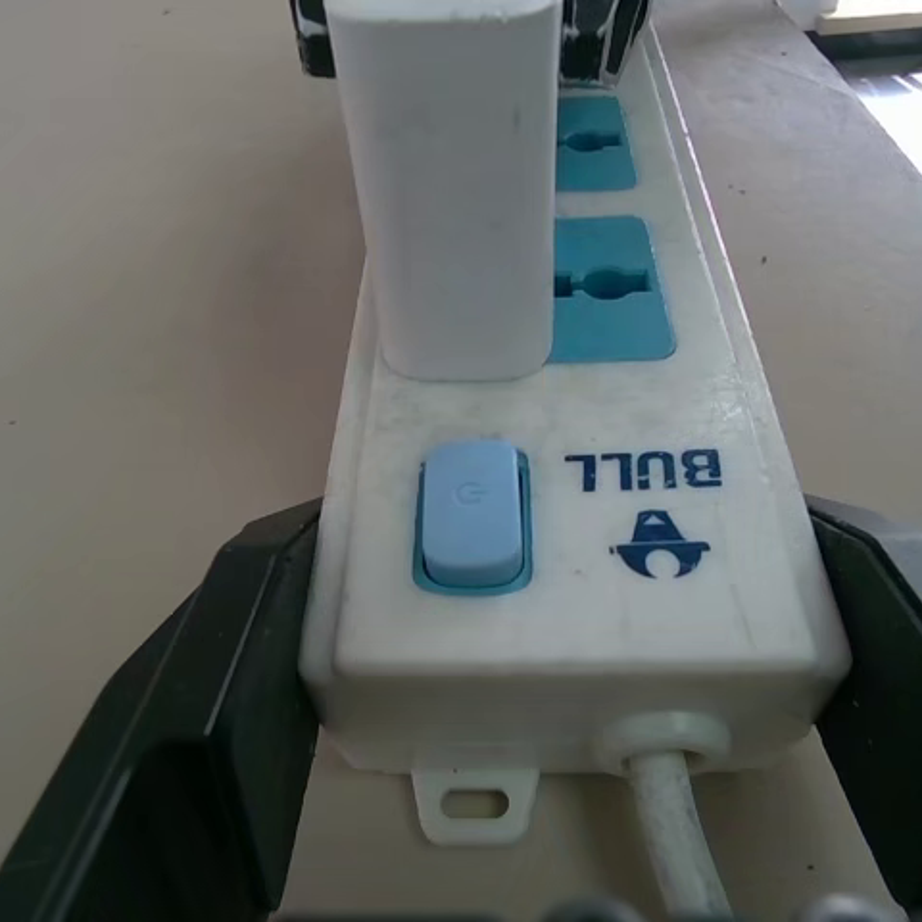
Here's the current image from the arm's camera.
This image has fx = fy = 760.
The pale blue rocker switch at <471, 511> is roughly 0.4 inches across.
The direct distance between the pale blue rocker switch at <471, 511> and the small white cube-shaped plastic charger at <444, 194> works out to 1.4 inches.
